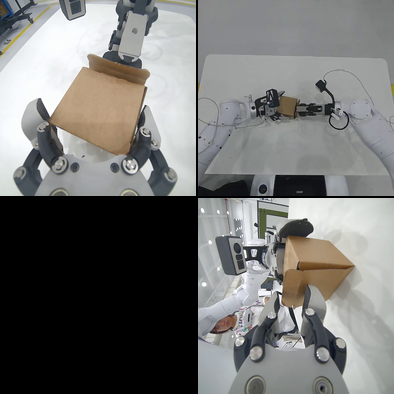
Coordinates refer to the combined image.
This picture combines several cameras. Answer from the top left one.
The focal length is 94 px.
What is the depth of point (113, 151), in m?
0.080
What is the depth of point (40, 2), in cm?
240.1
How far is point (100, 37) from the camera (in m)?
0.288
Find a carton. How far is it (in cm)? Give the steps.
Location: (102, 110)
Edges: (86, 140), (122, 64)
Span in pixels = √((122 − 86)² + (140 − 64)²) = 84 px
True span ≈ 8.4 cm
Distance from the camera = focal length × true span ÷ span in pixels = 94 × 8.4 ÷ 84 = 9.4 cm
